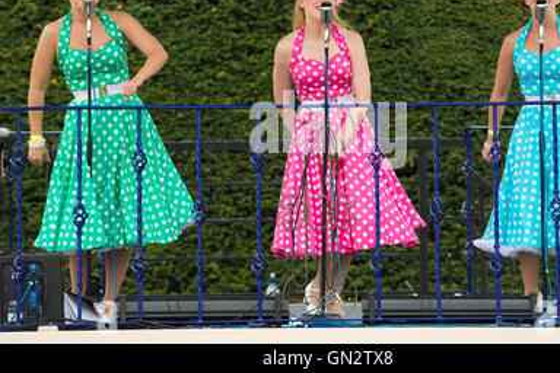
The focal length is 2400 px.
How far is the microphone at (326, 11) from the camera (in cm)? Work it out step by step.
Opposite edges: (326, 1), (326, 24)
True span across the line of sight ≈ 10.5 cm
Apparent span = 24 - 1 = 23 px
Depth = focal length × true span / apparent span = 2400 × 10.5 / 23 = 1095.7 cm
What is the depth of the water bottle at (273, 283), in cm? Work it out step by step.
Opposite edges: (274, 272), (267, 297)
True span across the line of sight ≈ 13.9 cm
Apparent span = √((274 - 267)² + (297 - 272)²) = 26 px
Depth = focal length × true span / apparent span = 2400 × 13.9 / 26 = 1283.1 cm
